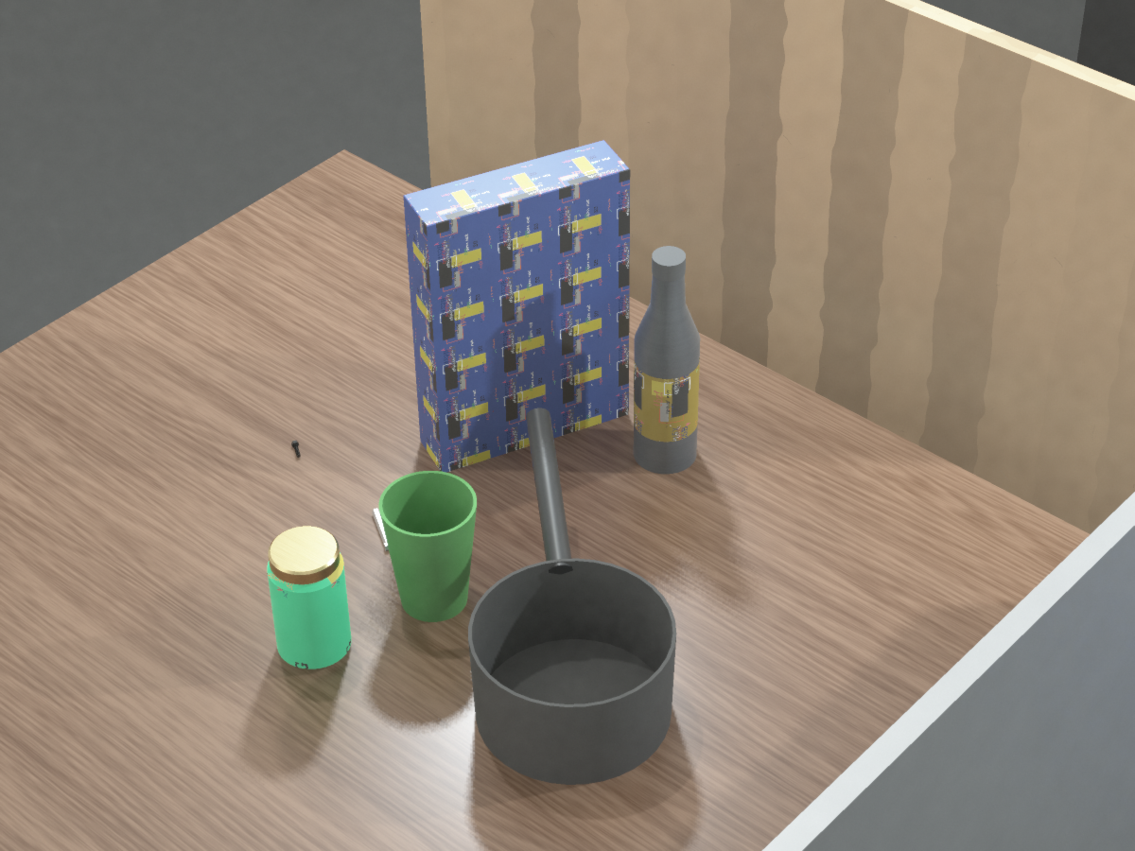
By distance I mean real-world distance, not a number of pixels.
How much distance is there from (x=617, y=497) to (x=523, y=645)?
21.6cm

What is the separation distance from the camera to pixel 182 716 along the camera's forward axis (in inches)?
77.76

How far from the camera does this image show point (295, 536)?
1.971 meters

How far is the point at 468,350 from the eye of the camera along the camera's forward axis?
2.127 meters

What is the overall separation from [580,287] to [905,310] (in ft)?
1.286

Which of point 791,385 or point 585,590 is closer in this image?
point 585,590

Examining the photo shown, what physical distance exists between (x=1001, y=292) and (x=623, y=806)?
0.676 m

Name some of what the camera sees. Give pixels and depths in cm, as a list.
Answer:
- jar (308, 598): 195.2 cm
- bottle (666, 372): 212.2 cm

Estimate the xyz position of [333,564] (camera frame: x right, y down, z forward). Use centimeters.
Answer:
(-19.5, 11.6, 195.1)

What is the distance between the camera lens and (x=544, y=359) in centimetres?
217.5

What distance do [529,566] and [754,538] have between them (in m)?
0.259

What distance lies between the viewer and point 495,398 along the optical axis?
2177 mm

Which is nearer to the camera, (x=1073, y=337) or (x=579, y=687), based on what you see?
(x=579, y=687)

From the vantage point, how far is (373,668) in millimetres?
2014

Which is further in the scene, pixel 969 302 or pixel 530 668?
pixel 969 302

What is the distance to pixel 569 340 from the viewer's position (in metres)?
2.175

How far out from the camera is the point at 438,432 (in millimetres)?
2175

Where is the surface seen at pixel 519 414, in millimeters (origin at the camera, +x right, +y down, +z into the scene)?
(-45, -10, 2203)
